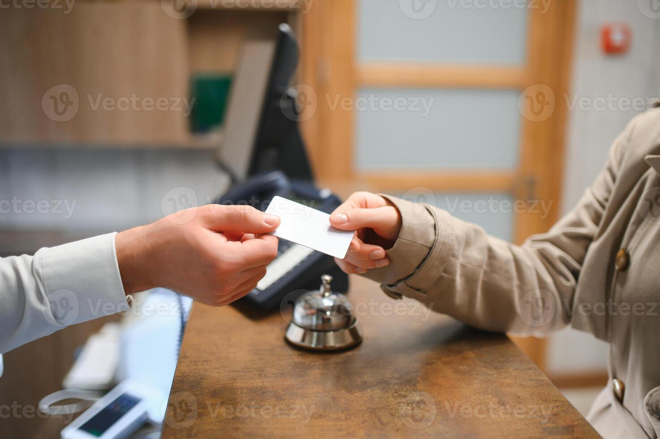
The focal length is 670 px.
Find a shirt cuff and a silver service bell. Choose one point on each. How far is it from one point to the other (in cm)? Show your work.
Shirt cuff: at (83, 280), depth: about 64.7 cm
Silver service bell: at (323, 320), depth: about 69.4 cm
Gap in the image plane: about 23.5 cm
Depth gap = 69.4 - 64.7 = 4.7 cm
Total distance = sqrt(gap in the image plane^2 + depth gap^2) = sqrt(23.5^2 + 4.7^2) = 24.0 cm
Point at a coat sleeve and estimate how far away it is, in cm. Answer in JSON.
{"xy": [497, 263], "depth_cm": 74.5}
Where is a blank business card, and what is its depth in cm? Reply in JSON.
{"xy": [309, 228], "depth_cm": 66.1}
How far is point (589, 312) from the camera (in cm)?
76.0
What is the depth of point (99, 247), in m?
0.650
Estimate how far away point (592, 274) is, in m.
0.760
